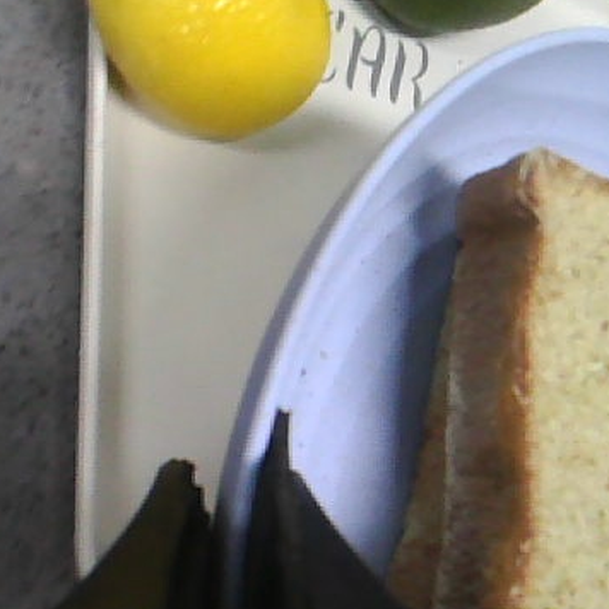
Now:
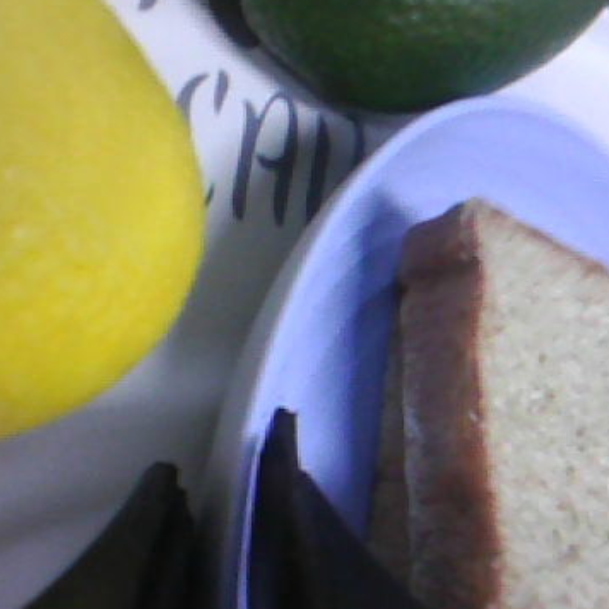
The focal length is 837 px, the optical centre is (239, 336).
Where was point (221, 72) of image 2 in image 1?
[341, 11]
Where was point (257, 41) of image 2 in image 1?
out of view
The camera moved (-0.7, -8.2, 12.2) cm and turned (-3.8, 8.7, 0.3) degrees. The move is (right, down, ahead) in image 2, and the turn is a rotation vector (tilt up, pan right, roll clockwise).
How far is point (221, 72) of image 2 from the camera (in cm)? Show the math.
Match in image 1: (341, 11)
Lens distortion: small
With the camera's turn undone = (341, 11) rotated by (3.8, -8.7, -0.3) degrees = (213, -52)
Shift in y = -52 − 72 = -124 px
Pixels from centre = -52 − 336 = -388 px
Depth = (focal length × move down − pixels from centre × move ahead) / shift = (837 × (-8.2) − (-388) × 12.2) / (-124) = (-6863.4 − (-4733.6)) / (-124) = -2129.8 / (-124) = 17.2 cm
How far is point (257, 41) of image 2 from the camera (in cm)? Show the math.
Match in image 1: out of view, so can't triangulate
Estimated depth ≈ 18.5 cm
